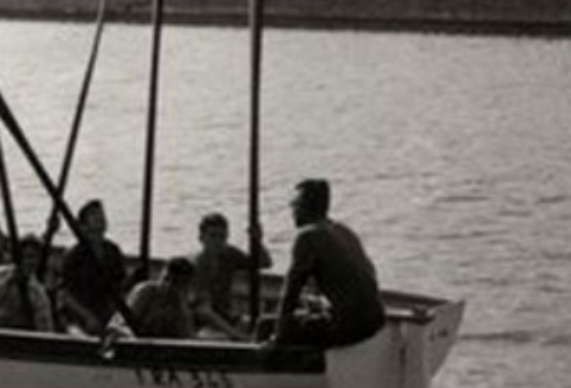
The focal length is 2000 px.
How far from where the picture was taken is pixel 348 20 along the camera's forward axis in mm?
70885

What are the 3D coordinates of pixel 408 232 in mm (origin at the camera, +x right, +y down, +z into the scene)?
(1811, 567, 29393)

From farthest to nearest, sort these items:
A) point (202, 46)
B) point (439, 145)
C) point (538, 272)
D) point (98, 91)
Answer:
point (202, 46), point (98, 91), point (439, 145), point (538, 272)

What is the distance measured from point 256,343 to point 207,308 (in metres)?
1.28

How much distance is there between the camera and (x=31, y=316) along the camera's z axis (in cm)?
1643

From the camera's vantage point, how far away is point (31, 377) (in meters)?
16.1

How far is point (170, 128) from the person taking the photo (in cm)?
4515

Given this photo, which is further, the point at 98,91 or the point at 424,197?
the point at 98,91

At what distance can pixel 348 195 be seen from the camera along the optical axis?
33.5m

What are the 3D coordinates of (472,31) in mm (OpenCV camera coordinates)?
(6175, -5370, 65837)

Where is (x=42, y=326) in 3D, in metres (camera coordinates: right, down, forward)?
(-2.00, 1.09, 16.58)

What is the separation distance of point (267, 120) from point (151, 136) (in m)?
26.6

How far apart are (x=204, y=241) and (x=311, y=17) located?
56440 mm

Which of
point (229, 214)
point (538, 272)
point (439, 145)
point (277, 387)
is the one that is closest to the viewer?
point (277, 387)

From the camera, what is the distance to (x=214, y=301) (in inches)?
655

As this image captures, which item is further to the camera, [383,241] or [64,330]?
[383,241]

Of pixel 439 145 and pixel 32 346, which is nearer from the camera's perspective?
pixel 32 346

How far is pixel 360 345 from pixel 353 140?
88.6ft

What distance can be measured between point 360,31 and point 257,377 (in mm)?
55394

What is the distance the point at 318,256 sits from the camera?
14283mm

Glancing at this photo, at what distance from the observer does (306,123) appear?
4472cm

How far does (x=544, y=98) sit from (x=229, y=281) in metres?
31.4

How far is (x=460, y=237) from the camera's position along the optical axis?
2871 cm
